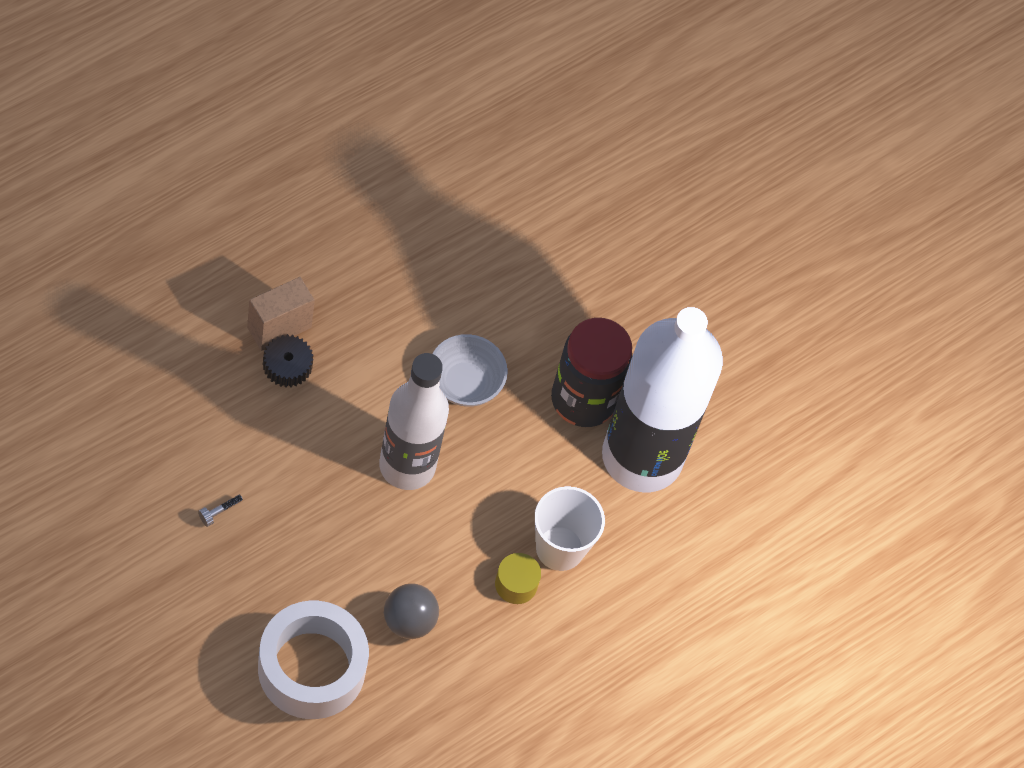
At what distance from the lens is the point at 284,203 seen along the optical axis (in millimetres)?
3295

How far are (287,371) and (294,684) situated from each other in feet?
1.182

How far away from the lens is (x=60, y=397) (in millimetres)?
3163

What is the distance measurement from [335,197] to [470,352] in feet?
0.783

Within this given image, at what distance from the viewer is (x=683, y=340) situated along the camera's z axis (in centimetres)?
294.1

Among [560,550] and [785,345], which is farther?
[785,345]

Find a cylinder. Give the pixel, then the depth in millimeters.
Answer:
(518, 578), 3099 millimeters

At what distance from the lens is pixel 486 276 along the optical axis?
129.28 inches

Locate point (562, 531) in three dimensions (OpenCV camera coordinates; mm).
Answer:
(53, 154, 3157)

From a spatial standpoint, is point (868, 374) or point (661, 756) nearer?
point (661, 756)

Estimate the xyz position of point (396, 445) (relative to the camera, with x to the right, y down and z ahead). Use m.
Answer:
(-0.118, 0.063, 3.079)

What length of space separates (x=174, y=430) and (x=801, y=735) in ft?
2.370

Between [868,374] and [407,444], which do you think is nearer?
[407,444]

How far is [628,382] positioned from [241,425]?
42.4cm

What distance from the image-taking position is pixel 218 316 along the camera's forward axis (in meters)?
3.225

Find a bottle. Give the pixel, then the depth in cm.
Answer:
(415, 426), 303.1 cm

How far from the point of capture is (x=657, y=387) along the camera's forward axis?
2.983 m

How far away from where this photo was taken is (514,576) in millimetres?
3099

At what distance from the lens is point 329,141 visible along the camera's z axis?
333.5 cm
